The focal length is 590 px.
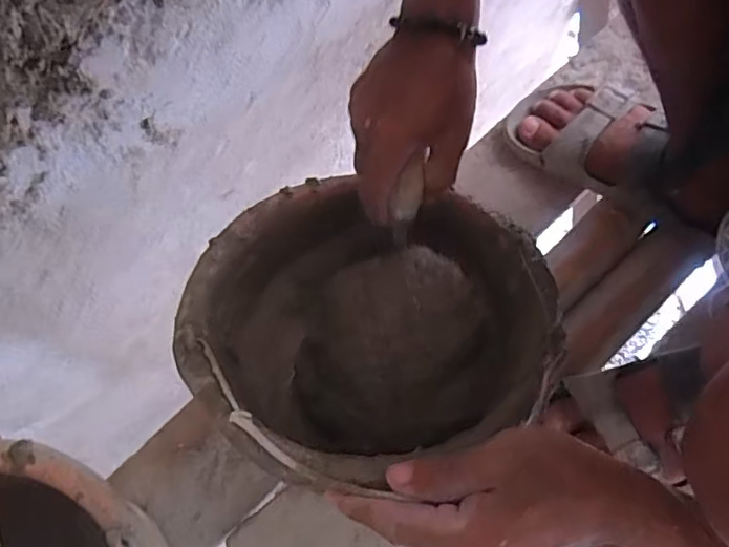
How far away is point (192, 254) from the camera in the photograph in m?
1.018

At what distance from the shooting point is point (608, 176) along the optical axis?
55.2 centimetres

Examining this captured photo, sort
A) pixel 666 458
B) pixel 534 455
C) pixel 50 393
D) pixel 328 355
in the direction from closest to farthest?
1. pixel 534 455
2. pixel 328 355
3. pixel 666 458
4. pixel 50 393

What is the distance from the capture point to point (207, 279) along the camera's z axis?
414mm

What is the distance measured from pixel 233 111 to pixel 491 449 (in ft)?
2.051

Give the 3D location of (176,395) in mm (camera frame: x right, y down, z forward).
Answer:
(-501, 325, 1577)

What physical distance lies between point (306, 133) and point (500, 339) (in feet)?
2.077

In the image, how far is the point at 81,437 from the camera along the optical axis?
4.231 feet

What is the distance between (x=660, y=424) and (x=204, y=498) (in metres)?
0.406

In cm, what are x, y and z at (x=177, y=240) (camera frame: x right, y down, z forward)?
(-30.5, -5.3, 96.3)

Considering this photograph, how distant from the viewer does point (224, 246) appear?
0.434 meters

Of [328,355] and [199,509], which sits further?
[199,509]

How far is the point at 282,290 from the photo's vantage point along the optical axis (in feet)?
1.548

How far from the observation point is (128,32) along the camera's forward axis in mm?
580

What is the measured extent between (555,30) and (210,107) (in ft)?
3.201

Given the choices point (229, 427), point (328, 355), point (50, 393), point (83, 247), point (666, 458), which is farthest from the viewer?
point (50, 393)

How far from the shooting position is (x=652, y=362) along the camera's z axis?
1.678 ft

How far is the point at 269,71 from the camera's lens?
77.0 cm

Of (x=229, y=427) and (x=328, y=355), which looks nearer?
(x=229, y=427)

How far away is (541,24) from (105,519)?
1282mm

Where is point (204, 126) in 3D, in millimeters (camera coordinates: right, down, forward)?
(-209, -192, 768)

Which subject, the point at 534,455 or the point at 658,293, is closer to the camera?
the point at 534,455

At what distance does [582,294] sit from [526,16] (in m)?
0.845
